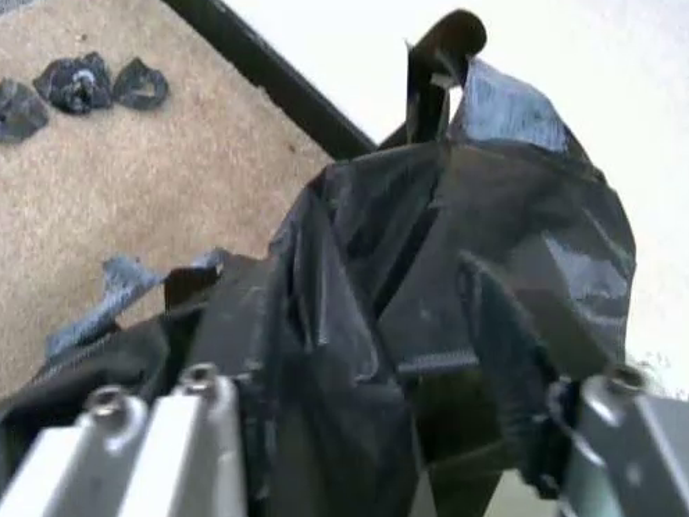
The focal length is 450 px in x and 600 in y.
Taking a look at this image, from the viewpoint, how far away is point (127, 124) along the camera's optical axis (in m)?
0.505

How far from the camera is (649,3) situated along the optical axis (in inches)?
13.51

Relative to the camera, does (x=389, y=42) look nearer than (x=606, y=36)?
No

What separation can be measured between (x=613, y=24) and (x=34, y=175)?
532 millimetres

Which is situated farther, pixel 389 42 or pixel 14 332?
pixel 389 42

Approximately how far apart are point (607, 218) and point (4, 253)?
1.538 ft

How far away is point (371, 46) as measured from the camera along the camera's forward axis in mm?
483

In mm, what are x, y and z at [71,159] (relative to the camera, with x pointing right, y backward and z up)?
(-289, -463, 79)

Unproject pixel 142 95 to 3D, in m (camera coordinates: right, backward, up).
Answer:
(-0.241, -0.528, 0.145)

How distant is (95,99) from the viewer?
19.84 inches

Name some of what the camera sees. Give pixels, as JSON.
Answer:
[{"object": "garbage bag", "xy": [367, 331]}]

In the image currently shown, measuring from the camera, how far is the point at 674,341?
17.44 inches

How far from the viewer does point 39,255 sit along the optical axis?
0.407 meters

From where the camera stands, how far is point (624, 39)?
1.185 ft

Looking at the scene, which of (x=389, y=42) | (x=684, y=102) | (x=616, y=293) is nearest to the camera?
(x=616, y=293)

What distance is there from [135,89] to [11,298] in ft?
0.766

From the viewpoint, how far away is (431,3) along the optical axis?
16.92 inches

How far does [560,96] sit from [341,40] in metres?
0.226
